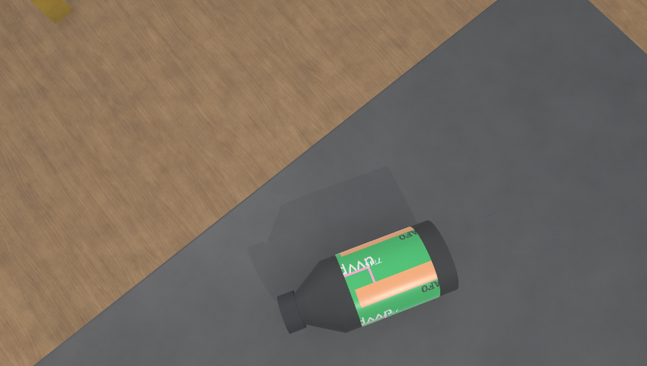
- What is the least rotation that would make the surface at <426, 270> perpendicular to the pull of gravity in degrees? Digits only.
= 12
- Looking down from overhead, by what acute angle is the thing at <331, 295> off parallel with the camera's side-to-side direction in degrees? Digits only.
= 20
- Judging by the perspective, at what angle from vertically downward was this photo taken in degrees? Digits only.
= 13
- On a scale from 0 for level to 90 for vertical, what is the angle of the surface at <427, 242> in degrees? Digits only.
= 24
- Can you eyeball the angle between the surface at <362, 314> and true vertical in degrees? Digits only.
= 47
